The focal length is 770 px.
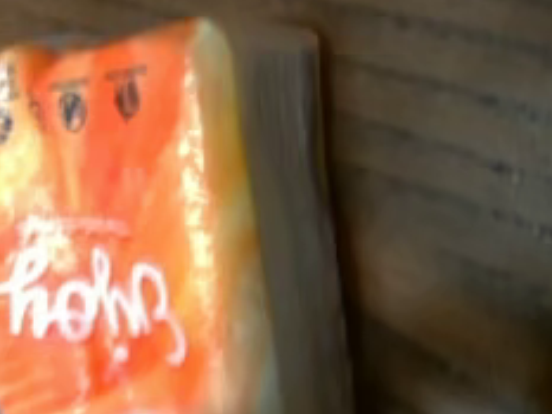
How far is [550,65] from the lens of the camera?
3.62 inches

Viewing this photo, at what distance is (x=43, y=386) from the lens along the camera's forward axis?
103 mm

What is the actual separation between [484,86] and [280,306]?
0.037 m

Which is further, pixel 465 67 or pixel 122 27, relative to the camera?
pixel 122 27

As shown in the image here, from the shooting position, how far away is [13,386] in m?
0.105

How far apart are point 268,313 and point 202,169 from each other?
1.8 cm

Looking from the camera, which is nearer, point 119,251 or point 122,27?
point 119,251

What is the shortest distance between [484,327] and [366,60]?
0.039 metres

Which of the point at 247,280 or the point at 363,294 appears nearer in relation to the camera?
the point at 247,280

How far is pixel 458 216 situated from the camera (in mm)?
101

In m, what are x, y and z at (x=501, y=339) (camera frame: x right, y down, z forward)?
(0.030, 0.018, 0.100)

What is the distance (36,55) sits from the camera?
9.7 cm

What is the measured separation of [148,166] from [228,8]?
3.5cm

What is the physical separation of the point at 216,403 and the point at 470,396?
3.7 cm

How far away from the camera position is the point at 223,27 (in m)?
0.086

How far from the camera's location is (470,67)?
9.7 cm

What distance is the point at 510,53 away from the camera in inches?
3.71

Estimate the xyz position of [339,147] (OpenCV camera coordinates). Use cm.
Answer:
(0.9, -0.8, 10.8)

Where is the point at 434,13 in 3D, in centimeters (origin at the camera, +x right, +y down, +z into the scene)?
(2.0, -2.4, 9.8)

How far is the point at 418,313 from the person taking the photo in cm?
10.5
